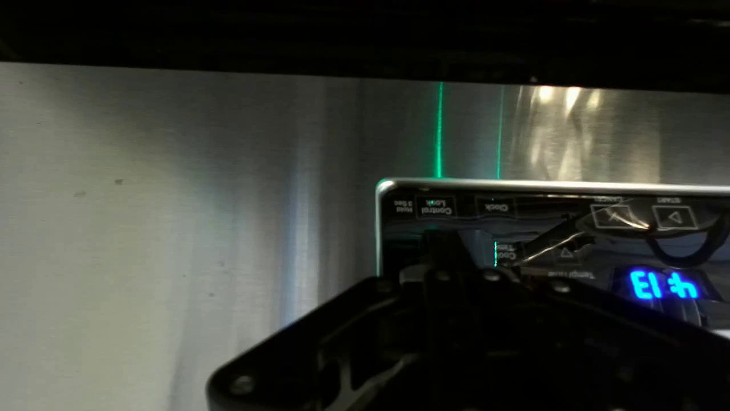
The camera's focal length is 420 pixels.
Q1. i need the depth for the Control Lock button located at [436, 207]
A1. ~19 centimeters

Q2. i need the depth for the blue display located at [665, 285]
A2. ~18 centimeters

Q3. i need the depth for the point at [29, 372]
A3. ~15 centimeters

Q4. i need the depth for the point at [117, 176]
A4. ~18 centimeters

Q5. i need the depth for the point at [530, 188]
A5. ~20 centimeters

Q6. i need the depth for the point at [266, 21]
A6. ~26 centimeters

